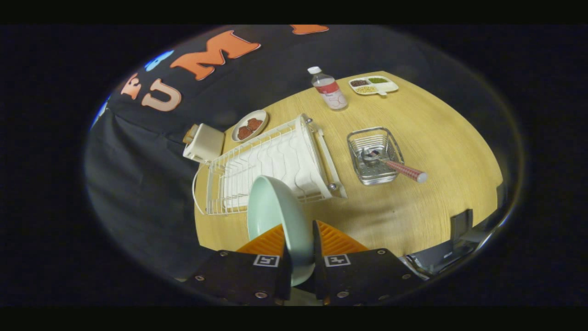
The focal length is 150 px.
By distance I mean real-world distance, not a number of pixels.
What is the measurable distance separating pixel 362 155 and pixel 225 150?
0.581 m

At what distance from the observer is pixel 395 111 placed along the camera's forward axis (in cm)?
31.2

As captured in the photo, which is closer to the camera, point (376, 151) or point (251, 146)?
point (376, 151)

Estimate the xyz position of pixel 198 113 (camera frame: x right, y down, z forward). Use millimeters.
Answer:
(-545, -363, 630)

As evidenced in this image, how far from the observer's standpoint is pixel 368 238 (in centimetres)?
26.0

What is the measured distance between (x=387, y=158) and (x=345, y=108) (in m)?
0.210

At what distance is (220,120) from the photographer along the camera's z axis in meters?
0.721

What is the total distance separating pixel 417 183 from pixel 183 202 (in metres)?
1.308

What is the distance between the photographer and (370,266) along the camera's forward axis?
2.39 inches

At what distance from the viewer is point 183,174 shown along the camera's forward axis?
2.953 feet

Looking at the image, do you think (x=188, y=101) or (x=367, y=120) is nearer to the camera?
(x=367, y=120)

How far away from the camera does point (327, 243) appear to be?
0.331ft

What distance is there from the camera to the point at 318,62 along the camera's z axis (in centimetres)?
45.2

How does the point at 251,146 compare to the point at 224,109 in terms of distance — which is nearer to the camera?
the point at 251,146

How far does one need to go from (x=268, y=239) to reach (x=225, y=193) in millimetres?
470

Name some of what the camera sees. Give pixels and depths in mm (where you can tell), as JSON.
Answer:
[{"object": "white cap", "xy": [314, 71], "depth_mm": 266}, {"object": "small square metal wire basket", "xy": [375, 156]}, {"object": "pale green round ceramic plate", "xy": [276, 216]}, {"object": "white wire dish rack", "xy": [271, 165]}, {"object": "red patterned handle", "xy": [399, 168]}, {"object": "light wooden table", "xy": [413, 207], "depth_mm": 233}]

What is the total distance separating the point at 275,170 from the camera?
1.389 ft

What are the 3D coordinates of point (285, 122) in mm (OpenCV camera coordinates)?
(-45, -194, 493)
